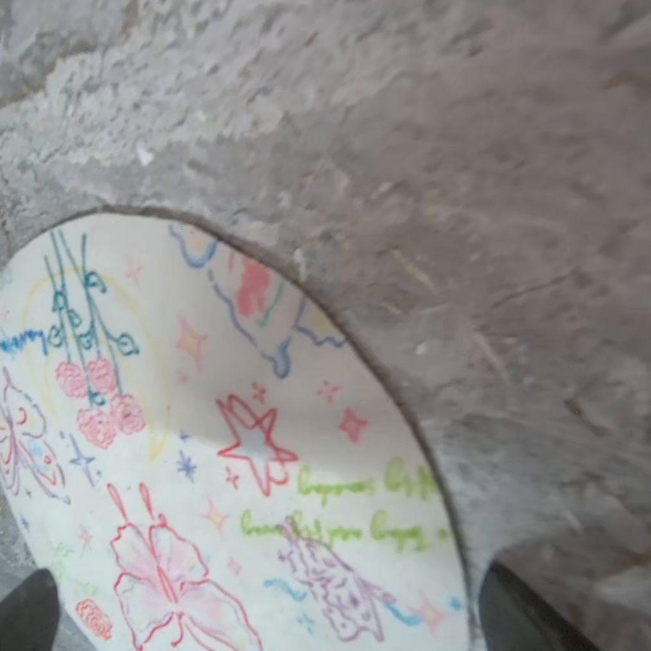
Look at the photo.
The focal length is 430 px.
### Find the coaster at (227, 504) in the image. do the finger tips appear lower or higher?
lower

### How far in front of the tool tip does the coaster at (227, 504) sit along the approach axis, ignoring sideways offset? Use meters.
0.03 m

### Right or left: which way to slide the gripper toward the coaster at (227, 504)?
left

